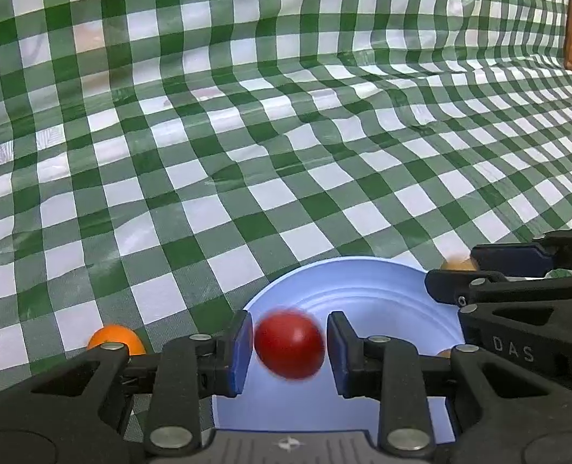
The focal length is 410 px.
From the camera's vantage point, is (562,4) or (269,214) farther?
(562,4)

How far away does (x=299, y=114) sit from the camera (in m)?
0.432

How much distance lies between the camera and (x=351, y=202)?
359mm

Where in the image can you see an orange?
[115,338]

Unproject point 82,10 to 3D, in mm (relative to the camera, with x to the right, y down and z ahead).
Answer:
(-216, -232, 339)

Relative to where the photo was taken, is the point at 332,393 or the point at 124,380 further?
the point at 332,393

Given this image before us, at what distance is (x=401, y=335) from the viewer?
27.1 cm

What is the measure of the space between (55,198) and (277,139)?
225mm

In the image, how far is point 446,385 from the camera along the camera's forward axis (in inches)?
3.56

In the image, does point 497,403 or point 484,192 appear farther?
point 484,192

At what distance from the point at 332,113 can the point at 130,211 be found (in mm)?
249

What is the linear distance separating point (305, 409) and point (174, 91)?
374mm

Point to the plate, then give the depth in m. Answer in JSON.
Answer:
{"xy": [358, 289], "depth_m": 0.287}

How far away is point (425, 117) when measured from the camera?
480mm

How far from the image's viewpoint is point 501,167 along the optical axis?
1.398 feet

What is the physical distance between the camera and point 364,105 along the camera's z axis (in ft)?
1.503

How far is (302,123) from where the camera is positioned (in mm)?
423

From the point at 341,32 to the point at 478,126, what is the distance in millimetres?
231

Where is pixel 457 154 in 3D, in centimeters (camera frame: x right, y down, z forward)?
(19.8, -8.9, 43.0)
